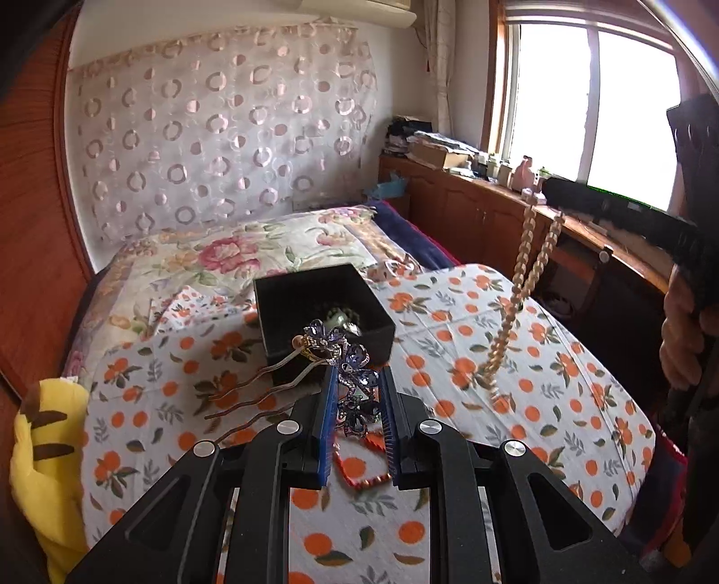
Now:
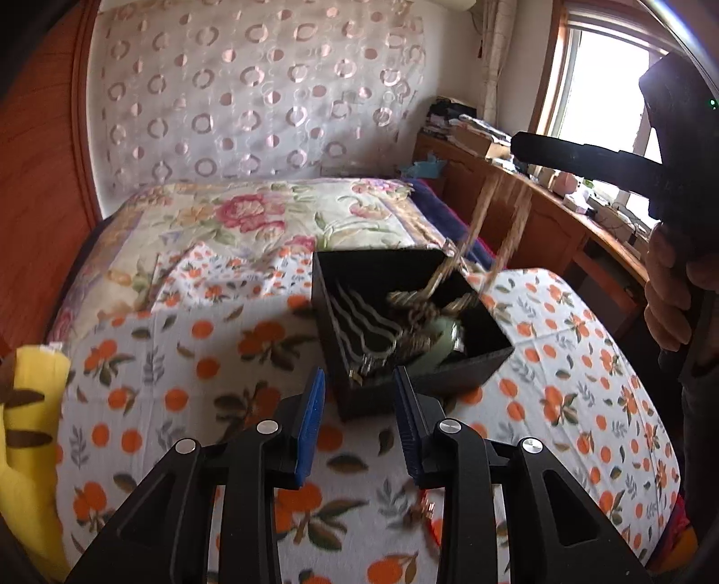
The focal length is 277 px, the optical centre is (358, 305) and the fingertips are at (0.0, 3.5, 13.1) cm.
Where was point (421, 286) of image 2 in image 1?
[347, 293]
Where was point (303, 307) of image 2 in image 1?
[254, 320]
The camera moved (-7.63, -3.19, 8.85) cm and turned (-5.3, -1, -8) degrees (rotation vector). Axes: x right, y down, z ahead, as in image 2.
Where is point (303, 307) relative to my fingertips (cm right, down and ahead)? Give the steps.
Same point in image 1: (254, 320)
Lens distortion: too large to triangulate
Depth ≈ 25.6 cm
Right of the camera = (x - centre x) · depth / focal length = (303 - 358) · 25.6 / 277 = -5.1 cm
Down from the camera = (y - centre y) · depth / focal length = (307 - 305) · 25.6 / 277 = 0.2 cm
Offset = (right, down, depth) - fingertips = (-5.1, 0.2, 25.6) - (0.0, 3.5, 13.1) = (-5.1, -3.3, 12.5) cm
If I closed now, would that point be between the fingertips? no
